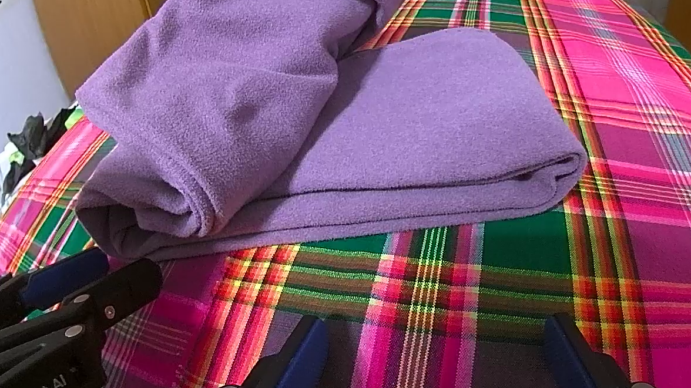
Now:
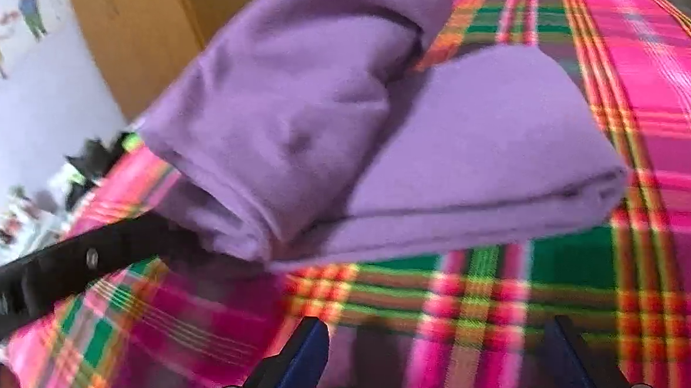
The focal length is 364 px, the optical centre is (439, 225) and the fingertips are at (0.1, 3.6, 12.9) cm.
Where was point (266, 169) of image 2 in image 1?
[208, 138]
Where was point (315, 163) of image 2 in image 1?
[260, 135]
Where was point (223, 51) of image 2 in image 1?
[172, 15]
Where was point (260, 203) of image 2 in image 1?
[199, 175]
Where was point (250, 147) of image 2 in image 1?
[193, 114]
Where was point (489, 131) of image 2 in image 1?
[442, 111]
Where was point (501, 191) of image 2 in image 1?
[454, 171]
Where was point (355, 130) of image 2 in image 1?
[303, 103]
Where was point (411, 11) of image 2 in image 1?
out of view
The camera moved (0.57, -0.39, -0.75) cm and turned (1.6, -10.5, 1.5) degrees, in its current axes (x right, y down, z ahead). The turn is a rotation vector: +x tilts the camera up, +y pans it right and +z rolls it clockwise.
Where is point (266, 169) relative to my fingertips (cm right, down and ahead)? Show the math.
Same point in image 1: (208, 138)
Lens distortion: too large to triangulate
Depth by eye: about 13.2 cm
Right of the camera: about -6.9 cm
Down from the camera: about -2.3 cm
From the fingertips = (right, down, depth) - fingertips = (-6.9, -2.3, 13.2) - (0.1, 3.6, 12.9) = (-7.0, -5.9, 0.3) cm
Between the fingers? no
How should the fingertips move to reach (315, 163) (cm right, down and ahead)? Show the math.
Same point in image 1: (260, 135)
Lens distortion: too large to triangulate
Depth by eye: about 14.6 cm
Right of the camera: about -5.2 cm
Down from the camera: about -2.6 cm
From the fingertips = (right, down, depth) - fingertips = (-5.2, -2.6, 14.6) - (0.1, 3.6, 12.9) = (-5.3, -6.2, 1.7) cm
Between the fingers? no
